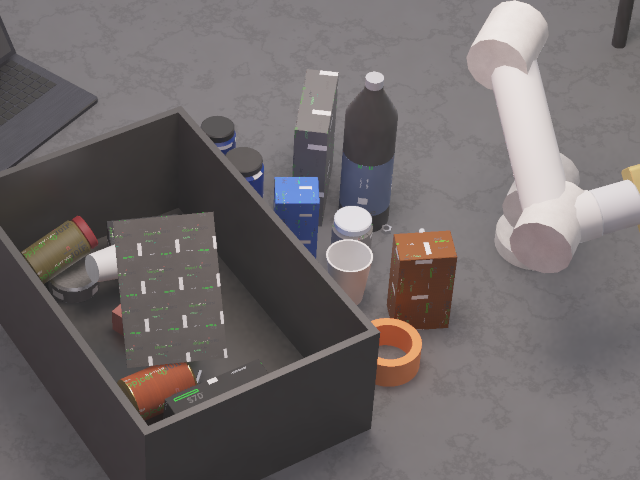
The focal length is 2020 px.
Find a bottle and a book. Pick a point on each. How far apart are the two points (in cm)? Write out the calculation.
Bottle: pixel (369, 151), depth ~ 335.2 cm
Book: pixel (170, 289), depth ~ 313.3 cm
Offset across the image ~ 38.6 cm
Depth offset = 335.2 - 313.3 = 21.9 cm
Distance = sqrt(offset across the image**2 + depth offset**2) = sqrt(38.6**2 + 21.9**2) = 44.4 cm
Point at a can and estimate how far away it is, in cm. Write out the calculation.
Pixel: (73, 284)
Opposite edges: (65, 270), (85, 300)
Size in the image = sqrt((85 - 65)**2 + (300 - 270)**2) = 36 px
Actual size ~ 6.0 cm
Distance = focal length * actual size / size in the image = 2020 * 6.0 / 36 = 336.7 cm
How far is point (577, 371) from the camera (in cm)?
327.2
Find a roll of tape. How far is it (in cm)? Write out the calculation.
Pixel: (403, 341)
Opposite edges: (395, 319), (399, 384)
Size in the image = sqrt((399 - 395)**2 + (384 - 319)**2) = 65 px
Actual size ~ 11.0 cm
Distance = focal length * actual size / size in the image = 2020 * 11.0 / 65 = 341.8 cm
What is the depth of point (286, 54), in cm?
382.7
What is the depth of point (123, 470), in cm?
299.1
